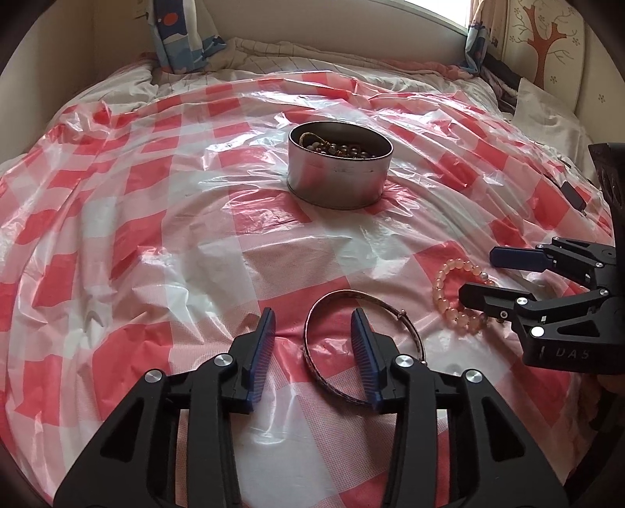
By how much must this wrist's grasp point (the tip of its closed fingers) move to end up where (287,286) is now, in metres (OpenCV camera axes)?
(-0.013, -0.017, 0.006)

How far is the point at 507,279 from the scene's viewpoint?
5.75 inches

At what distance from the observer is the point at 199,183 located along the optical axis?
19.6 centimetres

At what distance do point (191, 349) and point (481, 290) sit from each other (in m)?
0.169

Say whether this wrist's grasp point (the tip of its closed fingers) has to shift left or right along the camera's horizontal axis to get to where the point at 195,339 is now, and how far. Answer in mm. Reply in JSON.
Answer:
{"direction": "left", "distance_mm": 61}

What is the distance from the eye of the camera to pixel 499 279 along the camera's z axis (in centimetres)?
14.8

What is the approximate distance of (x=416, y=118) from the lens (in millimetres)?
356

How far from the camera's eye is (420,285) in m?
0.145

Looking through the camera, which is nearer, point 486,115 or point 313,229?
point 313,229

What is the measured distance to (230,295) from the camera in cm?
13.0

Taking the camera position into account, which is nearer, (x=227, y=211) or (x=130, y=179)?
(x=227, y=211)

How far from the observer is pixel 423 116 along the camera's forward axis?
14.25 inches

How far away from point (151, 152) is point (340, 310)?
1.021 feet

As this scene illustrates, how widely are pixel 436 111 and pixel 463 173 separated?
8.76 inches

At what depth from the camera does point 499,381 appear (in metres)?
0.089

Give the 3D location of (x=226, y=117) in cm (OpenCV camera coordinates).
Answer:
(-14.5, -23.6, 34.9)

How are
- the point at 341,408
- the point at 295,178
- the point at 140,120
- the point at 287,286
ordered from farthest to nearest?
the point at 140,120
the point at 295,178
the point at 287,286
the point at 341,408

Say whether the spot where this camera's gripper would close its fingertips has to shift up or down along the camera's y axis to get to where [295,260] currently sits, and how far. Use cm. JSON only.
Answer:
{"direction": "up", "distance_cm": 3.1}

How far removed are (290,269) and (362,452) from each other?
10.8 cm

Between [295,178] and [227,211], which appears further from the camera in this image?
[295,178]

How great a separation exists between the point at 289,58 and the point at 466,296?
92.9cm

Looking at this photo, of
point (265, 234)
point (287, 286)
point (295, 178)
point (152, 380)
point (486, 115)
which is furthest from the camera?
point (486, 115)

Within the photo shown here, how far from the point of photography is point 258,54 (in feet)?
2.277

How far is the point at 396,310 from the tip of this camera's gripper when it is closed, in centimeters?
5.1

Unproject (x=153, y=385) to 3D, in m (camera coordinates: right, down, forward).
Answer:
(-0.052, 0.044, 0.059)

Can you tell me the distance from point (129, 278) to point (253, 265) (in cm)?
9.1

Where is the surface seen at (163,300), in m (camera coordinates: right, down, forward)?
(-0.087, 0.027, 0.122)
